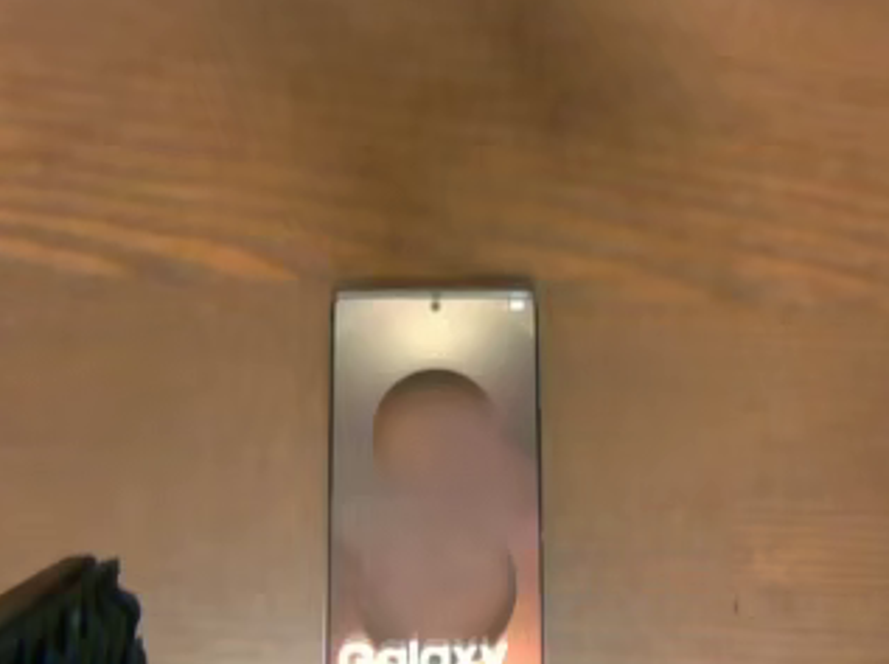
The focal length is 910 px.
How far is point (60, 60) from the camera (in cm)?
34.0
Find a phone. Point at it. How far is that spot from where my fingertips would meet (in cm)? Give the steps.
Where the fingertips would meet: pixel (551, 615), depth ≈ 9.5 cm
Phone: pixel (436, 598), depth ≈ 32.2 cm
Forward = object depth - fingertip depth = 32.2 - 9.5 = 22.7 cm
Right of the fingertips ≈ -4.3 cm
Down from the fingertips ≈ 7.4 cm
Total distance = √(forward² + right² + down²) = √(22.7² + (-4.3)² + 7.4²) = 24.3 cm
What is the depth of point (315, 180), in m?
0.35
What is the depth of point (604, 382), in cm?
35.1
